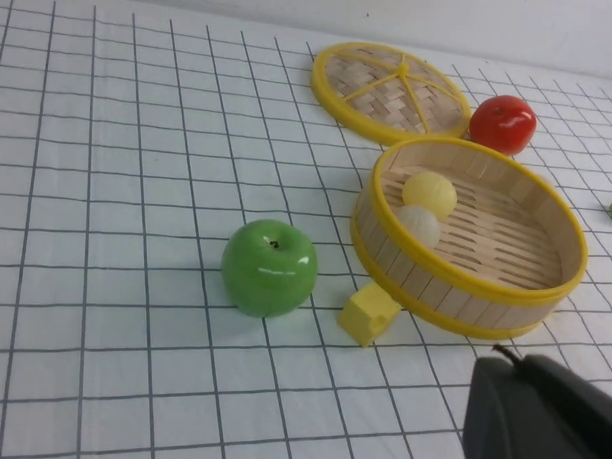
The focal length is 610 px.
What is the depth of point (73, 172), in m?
0.578
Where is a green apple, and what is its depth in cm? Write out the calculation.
Position in the image: (269, 253)
Endpoints: (221, 268), (317, 268)
Apparent span = 317 - 221 = 96 px
True span ≈ 7.7 cm
Distance = focal length · true span / apparent span = 610 · 7.7 / 96 = 48.9 cm
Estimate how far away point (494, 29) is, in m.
0.966
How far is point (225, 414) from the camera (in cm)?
45.2
